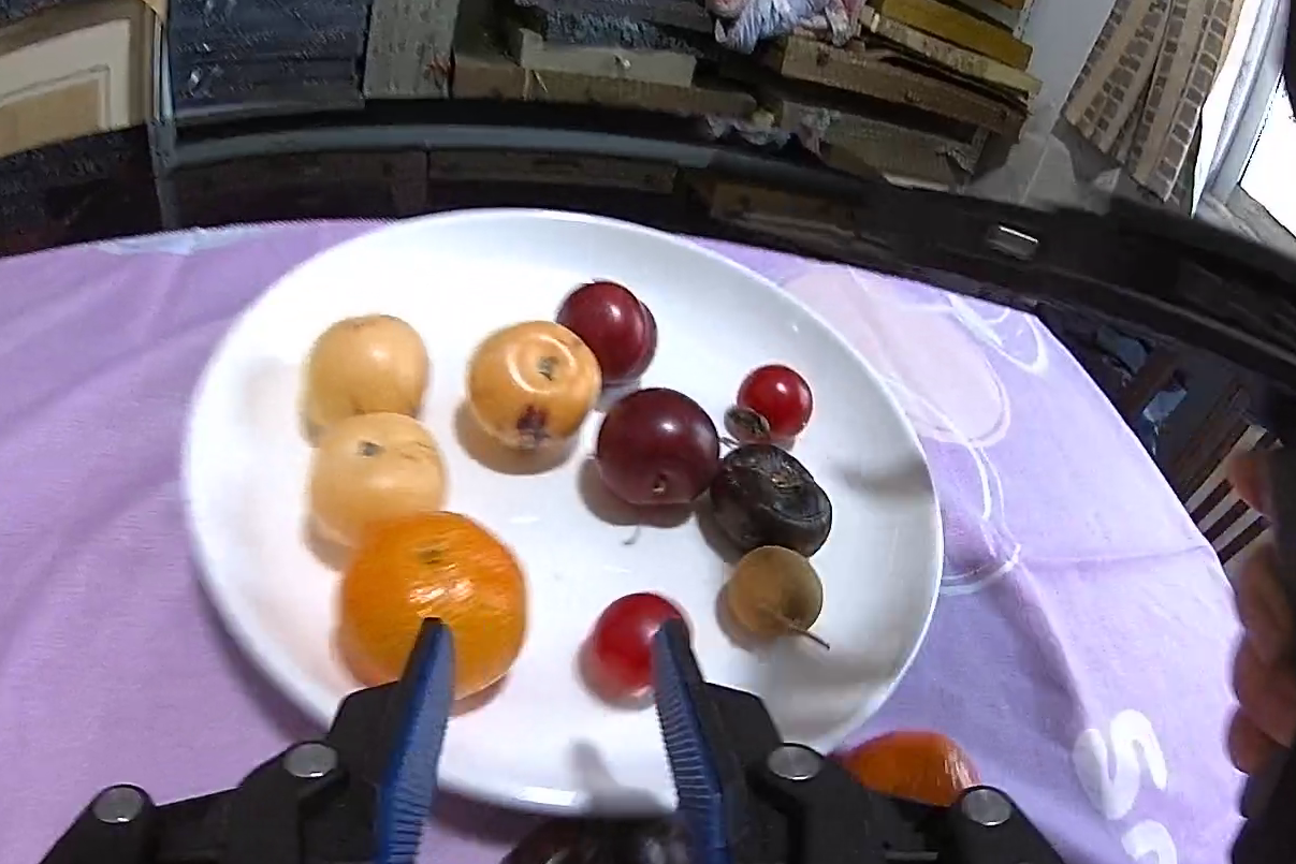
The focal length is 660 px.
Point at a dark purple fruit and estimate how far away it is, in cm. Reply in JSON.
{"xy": [770, 501], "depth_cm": 20.0}
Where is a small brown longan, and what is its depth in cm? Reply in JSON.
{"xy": [775, 595], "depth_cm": 18.0}
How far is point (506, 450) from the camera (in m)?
0.233
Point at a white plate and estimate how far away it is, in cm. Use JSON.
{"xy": [768, 297], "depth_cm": 28.2}
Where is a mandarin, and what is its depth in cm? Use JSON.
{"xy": [435, 598], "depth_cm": 14.3}
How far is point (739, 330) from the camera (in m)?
0.286
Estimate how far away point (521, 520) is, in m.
0.214
